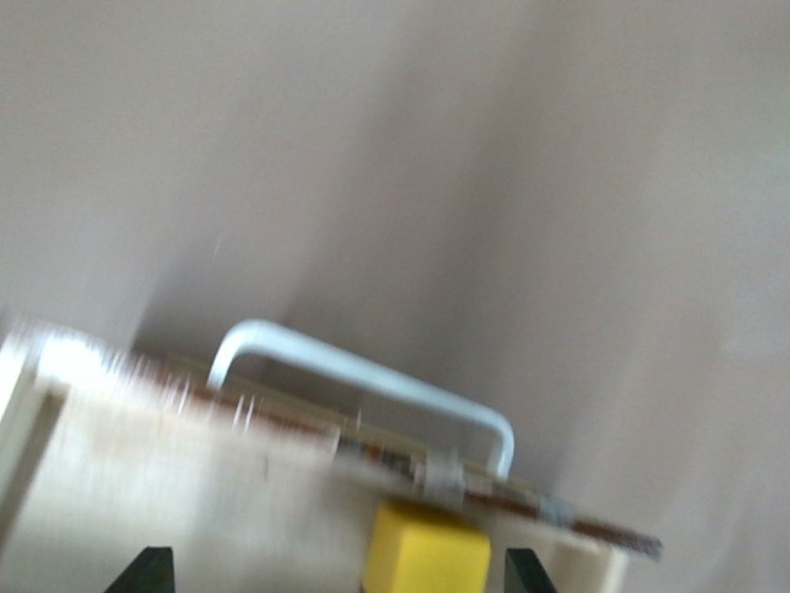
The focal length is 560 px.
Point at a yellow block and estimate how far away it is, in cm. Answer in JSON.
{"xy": [426, 570], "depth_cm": 28.5}
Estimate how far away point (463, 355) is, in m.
0.466
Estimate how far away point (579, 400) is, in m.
0.496
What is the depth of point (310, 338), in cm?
43.2
